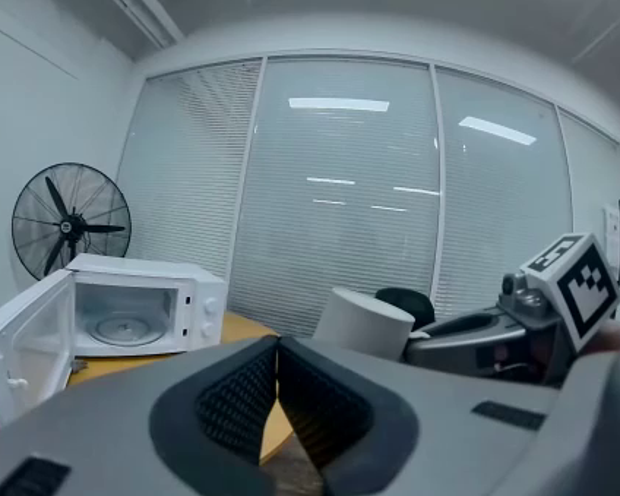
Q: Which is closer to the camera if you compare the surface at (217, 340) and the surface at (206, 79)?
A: the surface at (217, 340)
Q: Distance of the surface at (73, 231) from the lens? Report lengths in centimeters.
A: about 85 cm
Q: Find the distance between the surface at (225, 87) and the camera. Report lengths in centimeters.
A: about 120 cm
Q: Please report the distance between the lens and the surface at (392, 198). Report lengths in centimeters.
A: about 112 cm
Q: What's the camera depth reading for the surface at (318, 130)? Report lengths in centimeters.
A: about 115 cm
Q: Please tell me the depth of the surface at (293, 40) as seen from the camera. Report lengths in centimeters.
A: about 116 cm
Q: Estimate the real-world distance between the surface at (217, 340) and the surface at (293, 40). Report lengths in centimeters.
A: about 182 cm
